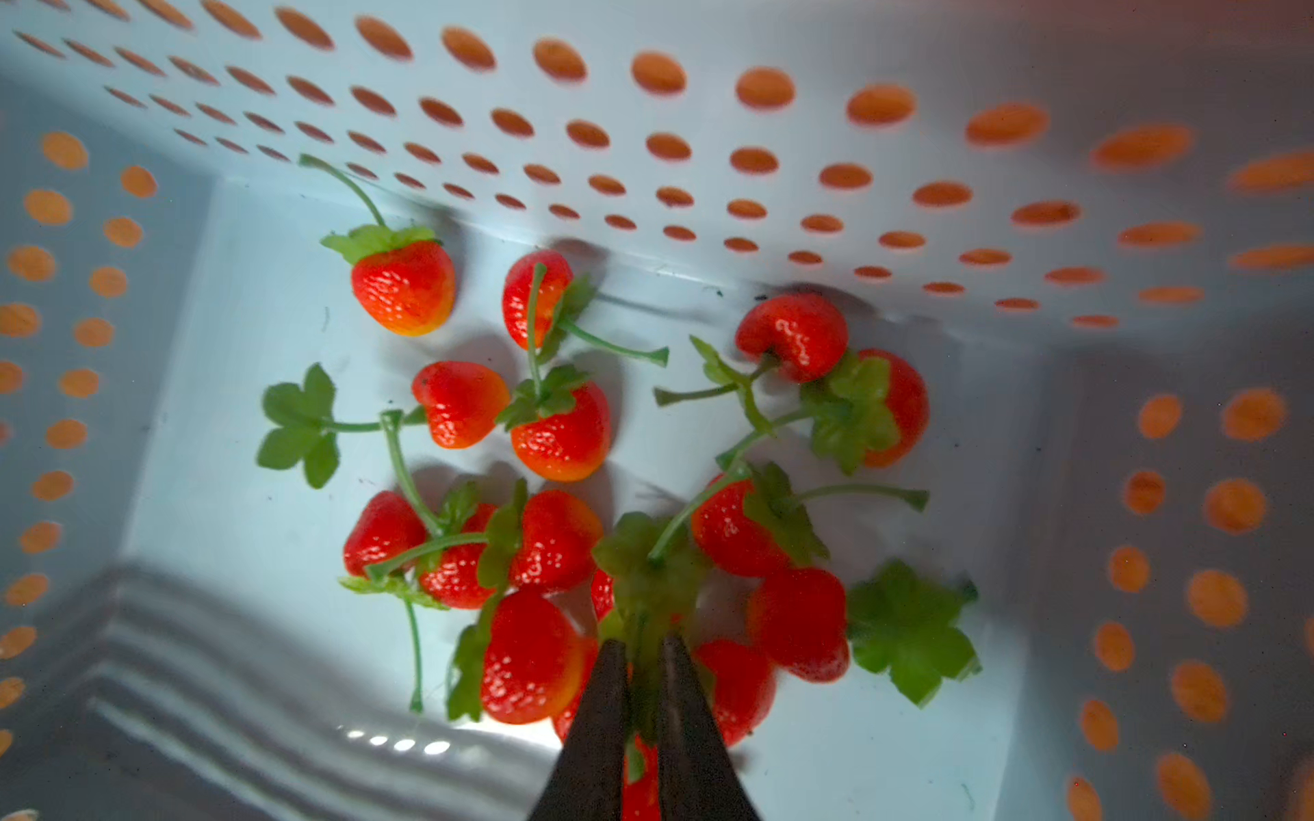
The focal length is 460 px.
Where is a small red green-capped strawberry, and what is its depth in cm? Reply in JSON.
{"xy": [462, 395], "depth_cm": 12.6}
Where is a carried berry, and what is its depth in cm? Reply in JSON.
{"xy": [536, 645], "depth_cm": 11.3}
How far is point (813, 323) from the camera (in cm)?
11.0
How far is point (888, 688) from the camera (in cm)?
11.6
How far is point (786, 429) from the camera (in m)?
0.12
